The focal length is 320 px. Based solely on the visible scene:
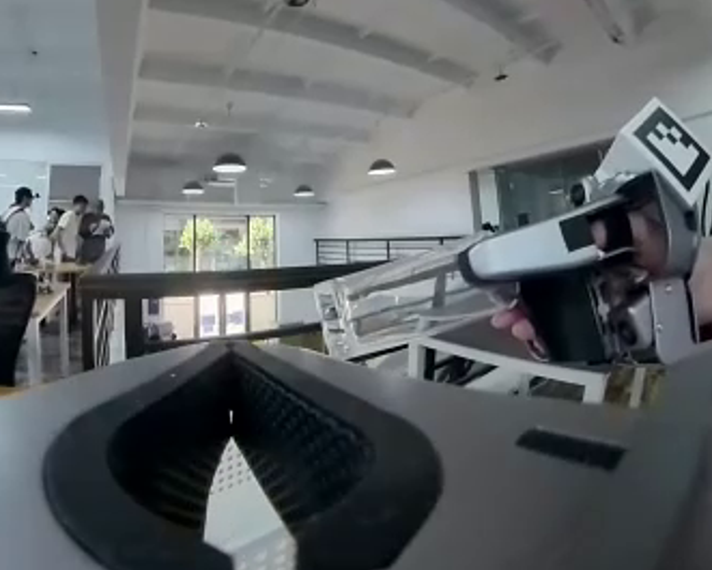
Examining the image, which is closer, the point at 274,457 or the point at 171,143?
the point at 274,457

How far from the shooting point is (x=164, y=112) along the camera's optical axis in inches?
155.61

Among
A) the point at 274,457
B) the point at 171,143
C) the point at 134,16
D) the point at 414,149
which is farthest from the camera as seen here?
the point at 414,149

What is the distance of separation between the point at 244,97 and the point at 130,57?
359.9cm

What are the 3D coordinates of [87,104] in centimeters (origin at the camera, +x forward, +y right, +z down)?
(311.3, -380.9, -253.2)

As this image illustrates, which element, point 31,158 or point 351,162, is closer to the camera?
point 31,158

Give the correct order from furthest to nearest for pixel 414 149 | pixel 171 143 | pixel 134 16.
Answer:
pixel 414 149 > pixel 171 143 > pixel 134 16

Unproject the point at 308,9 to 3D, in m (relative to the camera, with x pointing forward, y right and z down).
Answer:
(2.779, -0.284, -2.962)

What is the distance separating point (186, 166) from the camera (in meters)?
4.910

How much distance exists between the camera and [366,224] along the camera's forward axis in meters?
6.618

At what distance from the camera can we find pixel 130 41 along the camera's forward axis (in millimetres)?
1006

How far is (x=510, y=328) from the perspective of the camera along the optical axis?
0.809 ft

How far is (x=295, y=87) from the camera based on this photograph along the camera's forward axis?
4298mm

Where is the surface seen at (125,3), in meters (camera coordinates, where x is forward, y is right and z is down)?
(0.747, -0.847, -1.121)

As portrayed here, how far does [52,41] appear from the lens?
1.919 metres

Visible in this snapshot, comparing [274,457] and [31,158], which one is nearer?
[274,457]

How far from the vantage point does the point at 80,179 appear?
10.935 ft

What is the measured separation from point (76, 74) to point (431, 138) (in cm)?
603.1

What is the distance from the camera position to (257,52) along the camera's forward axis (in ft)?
10.983

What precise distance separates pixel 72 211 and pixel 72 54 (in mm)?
2153

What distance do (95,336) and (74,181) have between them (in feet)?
14.030

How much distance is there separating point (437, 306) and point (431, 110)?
6.332m

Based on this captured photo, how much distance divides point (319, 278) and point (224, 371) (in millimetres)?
1161
